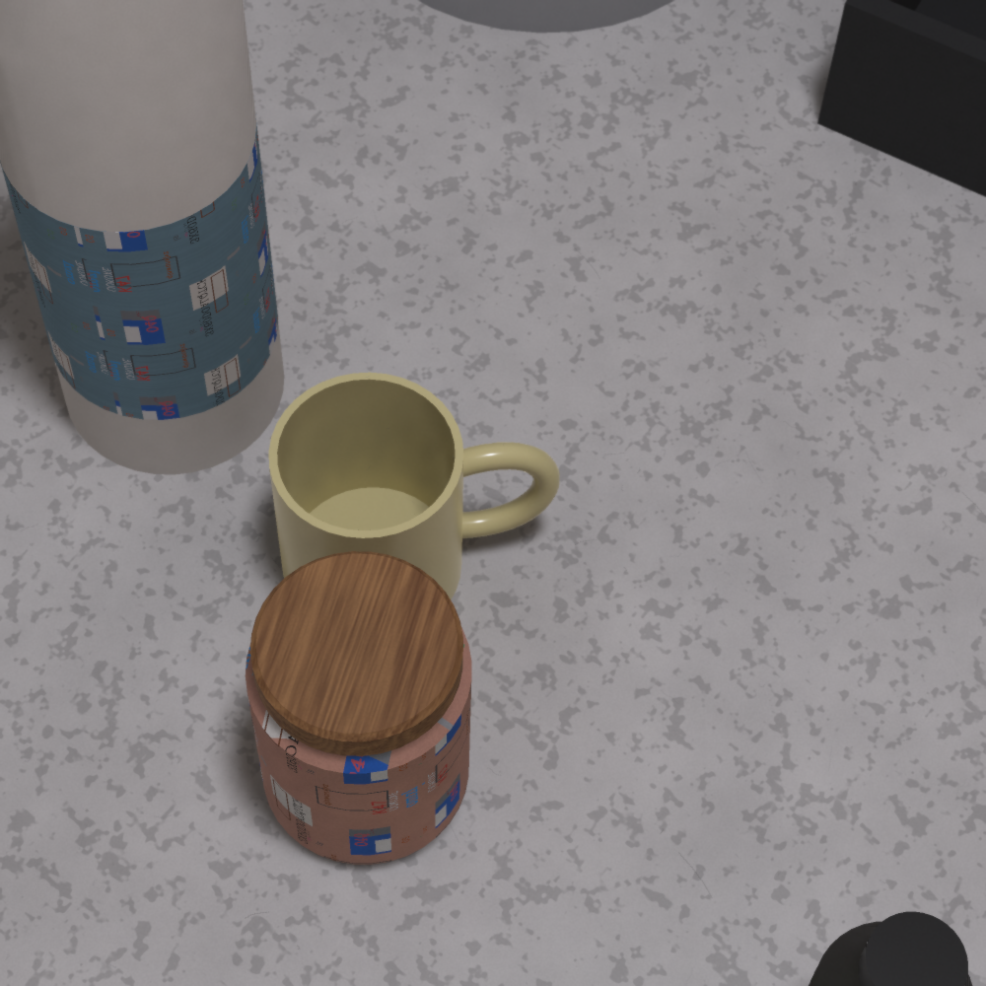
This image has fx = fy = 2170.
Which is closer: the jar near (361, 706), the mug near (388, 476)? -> jar
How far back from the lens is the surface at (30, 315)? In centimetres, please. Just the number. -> 88.7
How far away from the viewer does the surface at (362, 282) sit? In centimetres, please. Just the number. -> 89.9
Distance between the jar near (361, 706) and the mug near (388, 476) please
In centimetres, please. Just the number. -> 16.9
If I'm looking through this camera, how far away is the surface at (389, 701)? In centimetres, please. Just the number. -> 68.5
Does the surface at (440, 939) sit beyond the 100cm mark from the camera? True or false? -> False
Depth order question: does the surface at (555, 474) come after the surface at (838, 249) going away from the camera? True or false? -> False
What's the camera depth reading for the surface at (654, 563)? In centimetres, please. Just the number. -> 83.4
